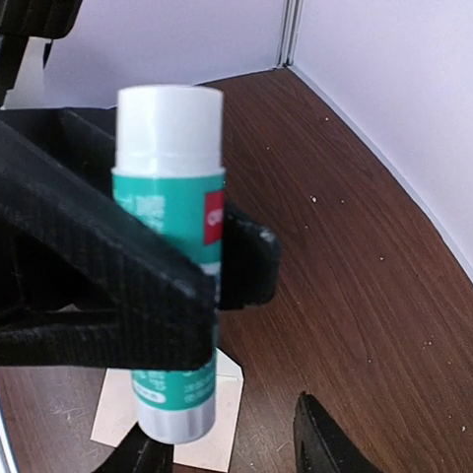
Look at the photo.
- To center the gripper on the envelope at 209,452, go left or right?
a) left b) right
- a
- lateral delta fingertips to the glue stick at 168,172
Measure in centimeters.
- left: 1.1 centimeters
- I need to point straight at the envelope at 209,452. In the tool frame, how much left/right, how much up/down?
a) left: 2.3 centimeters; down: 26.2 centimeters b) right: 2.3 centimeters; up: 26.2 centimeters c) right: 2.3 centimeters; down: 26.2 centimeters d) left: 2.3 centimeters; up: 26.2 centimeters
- a
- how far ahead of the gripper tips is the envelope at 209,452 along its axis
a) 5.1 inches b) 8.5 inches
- a
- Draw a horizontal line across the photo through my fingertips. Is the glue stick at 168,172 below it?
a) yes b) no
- b
